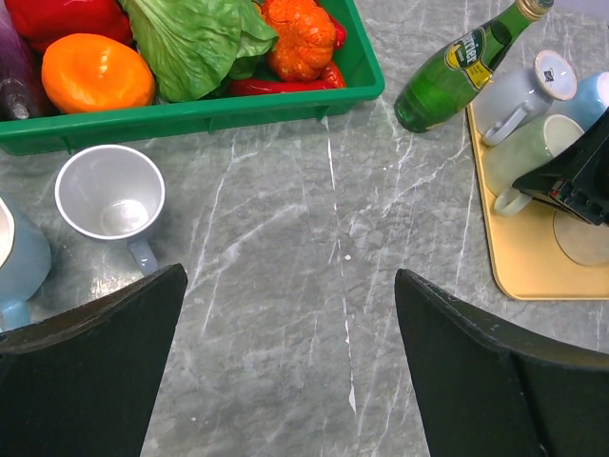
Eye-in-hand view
Would the green crate seen at 70,132 get closer to the centre if the camera's view shifted left?
=> Yes.
Turning the picture 90 degrees clockwise into portrait, which half would hold the green crate seen at 70,132, the top or bottom?
=> Top.
